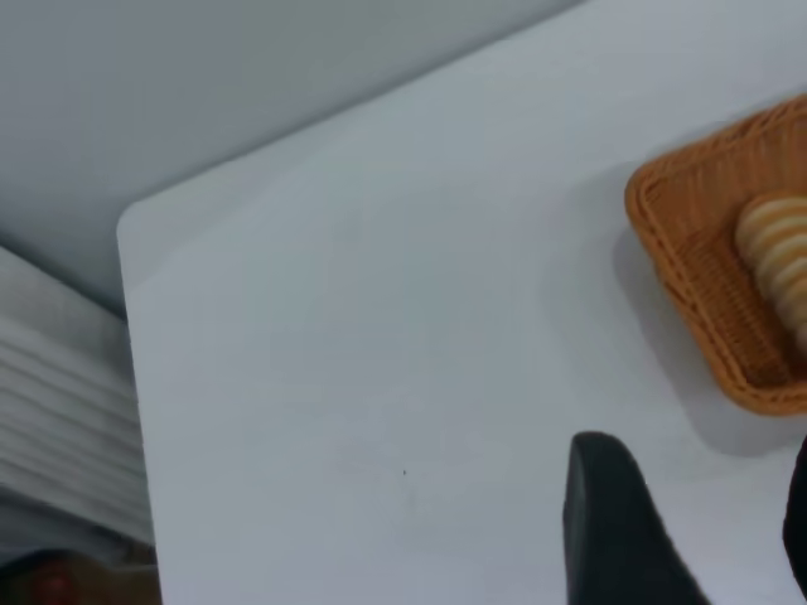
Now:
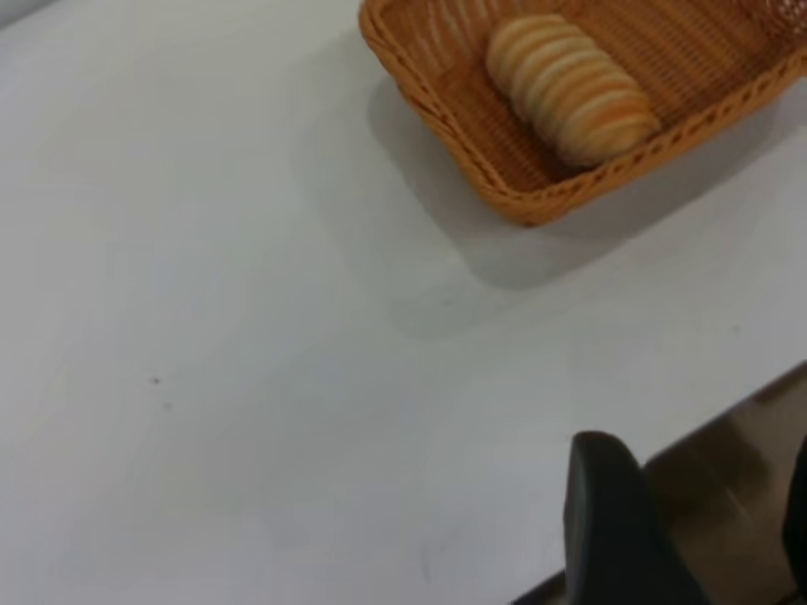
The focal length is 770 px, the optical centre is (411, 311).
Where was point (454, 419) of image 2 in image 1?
hidden
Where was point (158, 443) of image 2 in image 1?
[397, 527]
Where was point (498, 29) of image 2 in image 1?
[751, 206]
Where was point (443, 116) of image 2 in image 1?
[693, 304]
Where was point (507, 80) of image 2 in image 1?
[754, 256]
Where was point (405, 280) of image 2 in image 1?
[628, 425]
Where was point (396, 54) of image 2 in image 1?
[655, 236]
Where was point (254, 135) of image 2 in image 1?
[506, 263]
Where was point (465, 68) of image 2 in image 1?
[713, 233]
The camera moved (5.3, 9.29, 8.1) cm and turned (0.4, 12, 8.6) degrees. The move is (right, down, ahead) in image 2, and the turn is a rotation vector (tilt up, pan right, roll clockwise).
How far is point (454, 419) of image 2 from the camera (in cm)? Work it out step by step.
Same point in image 1: hidden, so can't triangulate
Depth ≈ 47.3 cm
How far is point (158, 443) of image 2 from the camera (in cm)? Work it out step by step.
Same point in image 1: (397, 527)
Lens distortion: small
With the camera's turn undone = (397, 527) rotated by (-0.4, -12, -8.6) degrees = (267, 550)
Disparity in x = 267 - 158 = 109 px
Pixels from centre = 267 - 411 = -144 px
Depth = (focal length · move right - pixels from centre · move ahead) / disparity = (770 · 5.3 - (-144) · 8.1) / 109 = (4081 - (-1166.4)) / 109 = 5247.4 / 109 = 48.1 cm
